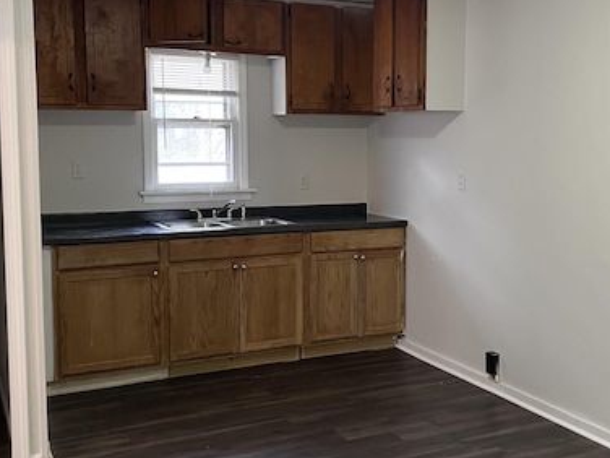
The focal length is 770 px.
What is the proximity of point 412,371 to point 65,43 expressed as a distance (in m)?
2.79

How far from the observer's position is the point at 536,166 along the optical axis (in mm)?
3870

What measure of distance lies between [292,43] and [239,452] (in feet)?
8.61

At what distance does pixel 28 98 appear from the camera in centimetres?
327

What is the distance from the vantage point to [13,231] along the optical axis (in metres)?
3.30

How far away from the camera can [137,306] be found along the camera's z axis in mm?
4422

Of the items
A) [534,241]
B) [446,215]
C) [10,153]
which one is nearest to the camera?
[10,153]

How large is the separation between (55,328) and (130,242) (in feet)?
1.95

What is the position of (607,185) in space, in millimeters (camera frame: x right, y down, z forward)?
(1395, -198, 3431)

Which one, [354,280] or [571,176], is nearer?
[571,176]

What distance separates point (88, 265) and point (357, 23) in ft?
7.68

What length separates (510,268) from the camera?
4.11 meters

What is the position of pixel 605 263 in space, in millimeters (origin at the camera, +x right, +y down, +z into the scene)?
(1397, 163, 3467)

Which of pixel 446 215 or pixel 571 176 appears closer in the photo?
pixel 571 176

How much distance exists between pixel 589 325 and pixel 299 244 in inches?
74.4

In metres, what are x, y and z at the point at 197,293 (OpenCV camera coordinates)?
(-0.63, 0.37, 4.57)

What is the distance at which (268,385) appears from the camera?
4.47 meters

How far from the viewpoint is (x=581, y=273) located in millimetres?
3609

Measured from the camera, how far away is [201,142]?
5.08m

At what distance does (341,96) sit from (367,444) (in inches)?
94.6

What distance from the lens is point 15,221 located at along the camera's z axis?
3.30 metres

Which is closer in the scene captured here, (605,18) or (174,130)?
(605,18)

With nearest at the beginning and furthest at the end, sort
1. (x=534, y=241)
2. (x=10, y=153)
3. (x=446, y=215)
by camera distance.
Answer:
(x=10, y=153) < (x=534, y=241) < (x=446, y=215)
